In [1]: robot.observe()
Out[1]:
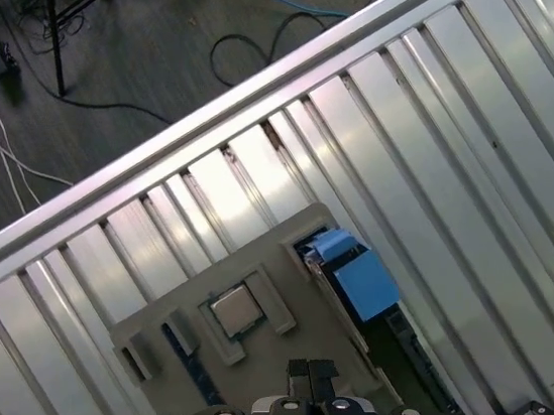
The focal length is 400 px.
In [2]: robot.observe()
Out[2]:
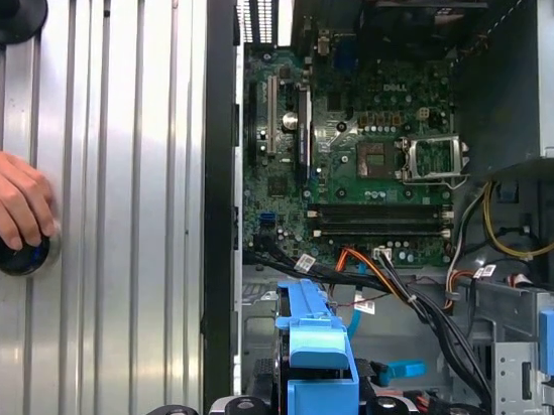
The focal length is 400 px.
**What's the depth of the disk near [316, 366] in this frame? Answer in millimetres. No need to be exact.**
Somewhere near 114 millimeters.

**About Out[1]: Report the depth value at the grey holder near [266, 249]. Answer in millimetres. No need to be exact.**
Around 328 millimeters.

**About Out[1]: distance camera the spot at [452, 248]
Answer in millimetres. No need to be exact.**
Depth: 339 millimeters.

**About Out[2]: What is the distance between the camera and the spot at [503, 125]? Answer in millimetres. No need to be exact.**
It's 363 millimeters away.

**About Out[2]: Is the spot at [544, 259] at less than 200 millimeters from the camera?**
No.

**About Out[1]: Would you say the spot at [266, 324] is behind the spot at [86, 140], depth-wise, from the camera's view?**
No.

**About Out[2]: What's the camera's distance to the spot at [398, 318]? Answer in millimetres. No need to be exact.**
About 443 millimeters.

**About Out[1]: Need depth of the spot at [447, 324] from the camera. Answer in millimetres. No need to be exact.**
Close to 334 millimeters.

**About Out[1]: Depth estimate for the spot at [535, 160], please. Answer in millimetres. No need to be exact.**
Close to 343 millimeters.

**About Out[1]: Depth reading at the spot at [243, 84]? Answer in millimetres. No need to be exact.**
Maybe 346 millimeters.

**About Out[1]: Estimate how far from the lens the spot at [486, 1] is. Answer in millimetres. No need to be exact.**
About 352 millimeters from the camera.

